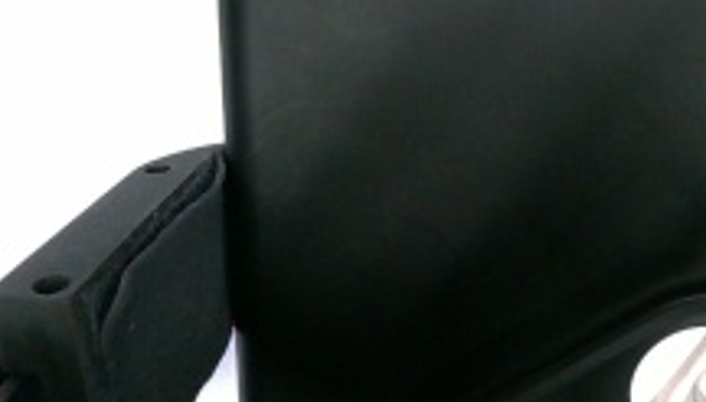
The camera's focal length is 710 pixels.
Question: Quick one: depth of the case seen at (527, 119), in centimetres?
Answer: approx. 7.7 cm

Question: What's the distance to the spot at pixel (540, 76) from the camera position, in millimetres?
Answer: approx. 76 mm

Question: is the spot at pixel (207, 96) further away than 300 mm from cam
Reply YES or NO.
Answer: NO

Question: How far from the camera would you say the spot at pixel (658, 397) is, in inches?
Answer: approx. 11.2 in

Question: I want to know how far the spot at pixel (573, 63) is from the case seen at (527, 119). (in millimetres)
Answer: approx. 8 mm

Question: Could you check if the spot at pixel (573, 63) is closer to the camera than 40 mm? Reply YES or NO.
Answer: NO

